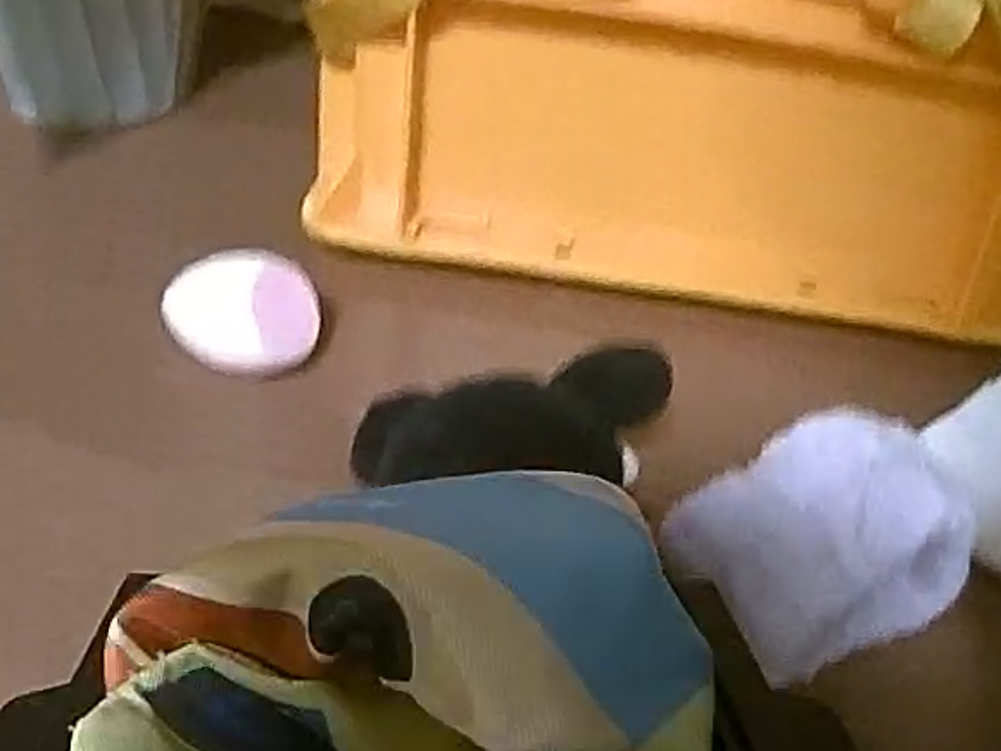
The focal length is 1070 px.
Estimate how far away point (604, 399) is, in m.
0.277
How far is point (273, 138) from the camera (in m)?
0.481
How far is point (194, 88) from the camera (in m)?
0.525
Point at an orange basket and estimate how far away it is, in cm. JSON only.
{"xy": [691, 109], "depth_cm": 34.7}
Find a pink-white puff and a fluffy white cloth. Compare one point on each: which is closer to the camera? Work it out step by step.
Pink-white puff: at (242, 316), depth ≈ 32.6 cm
Fluffy white cloth: at (846, 558), depth ≈ 24.0 cm
Depths: 24.0 < 32.6
Closer to the camera: fluffy white cloth
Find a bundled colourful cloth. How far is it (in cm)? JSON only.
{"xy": [415, 713], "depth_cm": 8.2}
